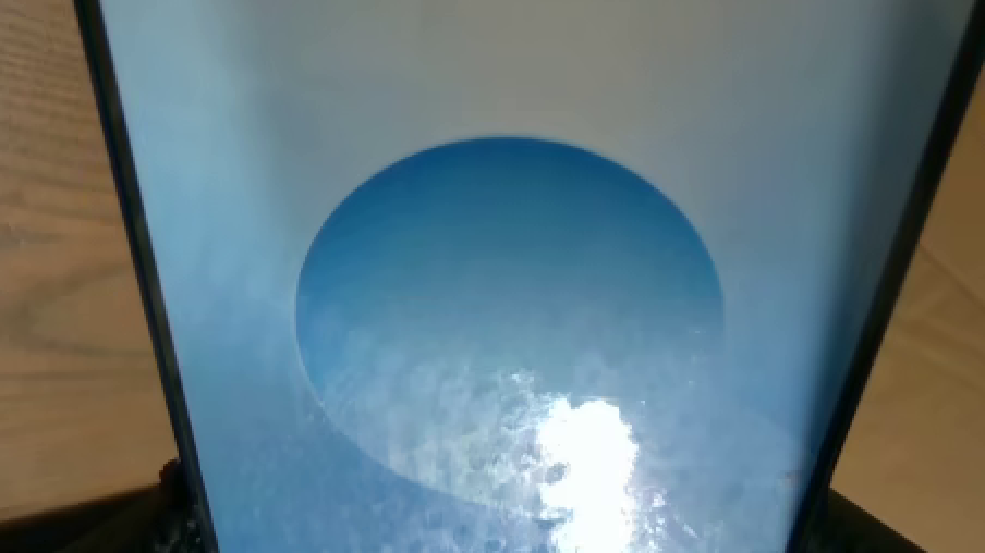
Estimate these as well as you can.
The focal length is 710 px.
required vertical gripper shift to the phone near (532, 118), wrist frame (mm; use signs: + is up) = +56
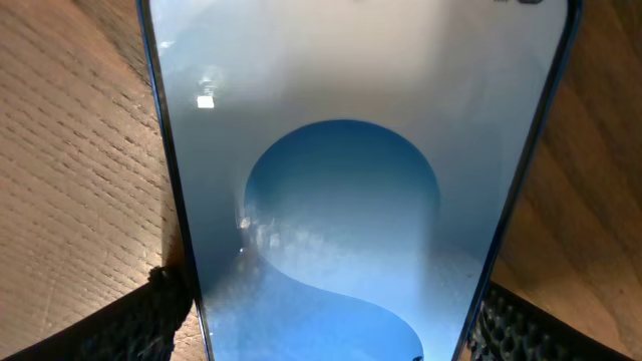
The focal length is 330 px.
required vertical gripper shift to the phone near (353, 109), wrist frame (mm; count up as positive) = +56
